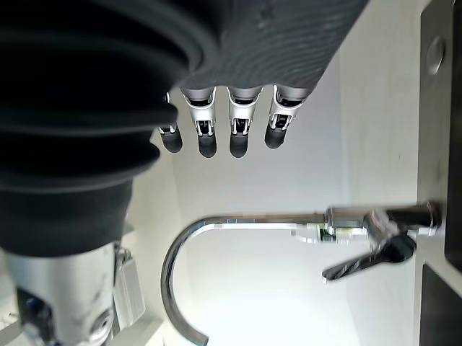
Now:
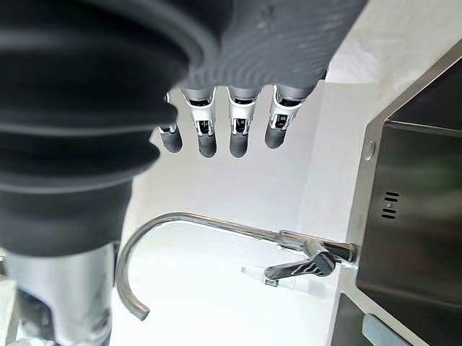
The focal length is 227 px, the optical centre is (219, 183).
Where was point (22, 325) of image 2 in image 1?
on the gripper
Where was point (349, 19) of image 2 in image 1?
on the gripper
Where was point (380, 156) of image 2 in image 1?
[453, 63]
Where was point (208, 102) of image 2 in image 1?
on the gripper
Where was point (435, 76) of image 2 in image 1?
out of view
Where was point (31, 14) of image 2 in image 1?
on the gripper
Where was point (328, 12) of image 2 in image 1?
on the gripper
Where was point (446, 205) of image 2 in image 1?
out of view
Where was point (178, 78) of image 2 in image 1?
on the gripper
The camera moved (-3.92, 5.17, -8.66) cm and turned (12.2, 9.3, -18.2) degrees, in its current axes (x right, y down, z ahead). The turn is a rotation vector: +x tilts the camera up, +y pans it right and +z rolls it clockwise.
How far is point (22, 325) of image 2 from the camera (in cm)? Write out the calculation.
In image 1: it moves with the camera, so can't triangulate
Depth by eye ≈ 5.7 cm
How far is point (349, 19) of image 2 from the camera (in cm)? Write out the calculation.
In image 1: it moves with the camera, so can't triangulate
Depth by eye ≈ 6.4 cm
